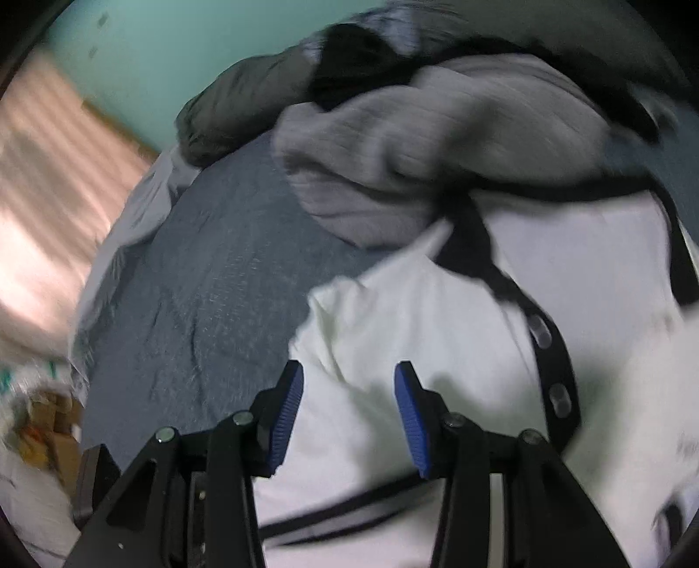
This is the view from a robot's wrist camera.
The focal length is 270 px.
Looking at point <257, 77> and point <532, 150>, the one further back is point <257, 77>.
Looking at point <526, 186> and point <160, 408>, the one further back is point <160, 408>.
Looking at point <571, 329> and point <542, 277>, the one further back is point <542, 277>.
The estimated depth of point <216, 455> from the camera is 6.5 cm.
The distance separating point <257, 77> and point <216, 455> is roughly 89.0 cm.
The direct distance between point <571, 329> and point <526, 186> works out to 13.2 cm.
